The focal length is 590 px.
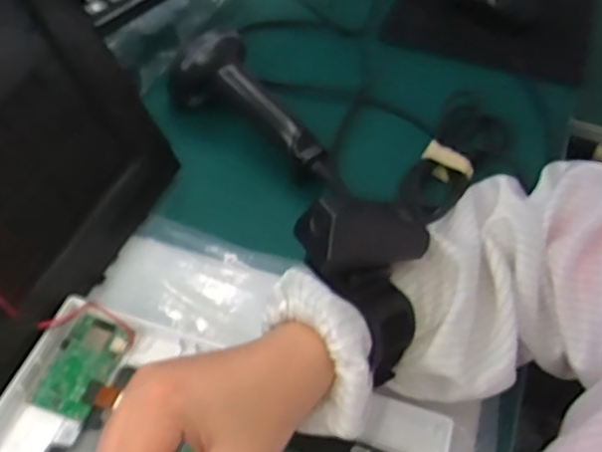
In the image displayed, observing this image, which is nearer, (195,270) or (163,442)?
(163,442)

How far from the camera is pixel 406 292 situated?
0.321 metres

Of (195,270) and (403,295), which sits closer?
(403,295)

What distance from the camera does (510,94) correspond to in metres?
0.536

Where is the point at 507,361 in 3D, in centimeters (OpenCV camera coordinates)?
(11.0, 7.2, 31.5)

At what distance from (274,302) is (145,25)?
40.6 centimetres

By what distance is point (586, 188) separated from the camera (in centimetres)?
32.4

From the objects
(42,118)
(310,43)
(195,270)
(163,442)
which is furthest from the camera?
(310,43)

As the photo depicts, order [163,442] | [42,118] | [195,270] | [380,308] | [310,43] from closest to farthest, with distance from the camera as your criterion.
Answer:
1. [163,442]
2. [380,308]
3. [42,118]
4. [195,270]
5. [310,43]

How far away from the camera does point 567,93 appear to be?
55.1 cm

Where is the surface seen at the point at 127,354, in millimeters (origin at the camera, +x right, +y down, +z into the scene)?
(-110, 82, 375)

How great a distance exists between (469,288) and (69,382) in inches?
9.67

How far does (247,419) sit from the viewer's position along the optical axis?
0.249 m

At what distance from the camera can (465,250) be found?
1.050 ft

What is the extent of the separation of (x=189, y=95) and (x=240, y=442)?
0.339 metres

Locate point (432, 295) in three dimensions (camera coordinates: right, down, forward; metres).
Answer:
(0.073, 0.039, 0.330)

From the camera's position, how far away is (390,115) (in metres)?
0.534

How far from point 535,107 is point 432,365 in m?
0.324

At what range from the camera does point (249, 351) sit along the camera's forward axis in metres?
0.273

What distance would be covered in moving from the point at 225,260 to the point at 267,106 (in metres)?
0.133

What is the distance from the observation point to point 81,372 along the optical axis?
0.368 meters

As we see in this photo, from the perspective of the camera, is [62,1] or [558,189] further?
[62,1]

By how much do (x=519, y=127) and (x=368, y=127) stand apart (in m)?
0.131
